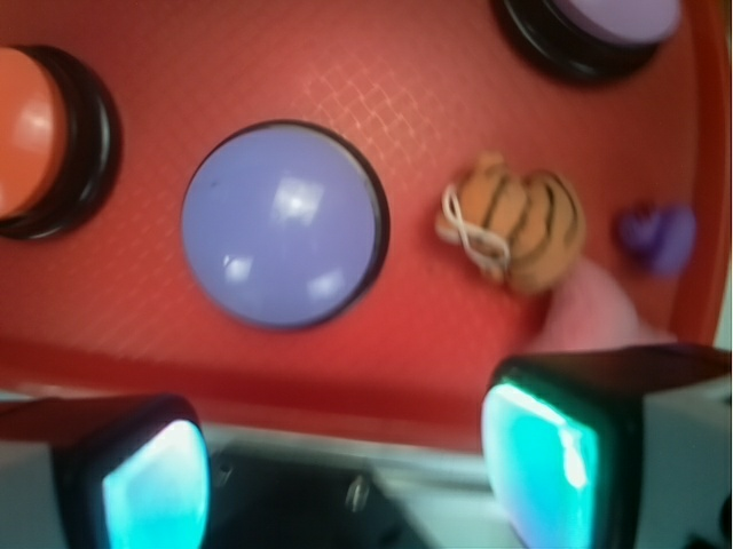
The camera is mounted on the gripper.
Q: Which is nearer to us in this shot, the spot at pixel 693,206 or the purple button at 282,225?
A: purple button at 282,225
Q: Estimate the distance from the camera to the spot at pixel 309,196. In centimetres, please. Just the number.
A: 13
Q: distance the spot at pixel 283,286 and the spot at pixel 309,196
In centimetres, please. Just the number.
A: 3
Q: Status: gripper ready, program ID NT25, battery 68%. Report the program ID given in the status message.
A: NT25
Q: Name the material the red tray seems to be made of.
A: Plastic
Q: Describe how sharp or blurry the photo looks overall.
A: Somewhat soft and blurry
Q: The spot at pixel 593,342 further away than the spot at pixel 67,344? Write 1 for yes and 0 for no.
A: 0
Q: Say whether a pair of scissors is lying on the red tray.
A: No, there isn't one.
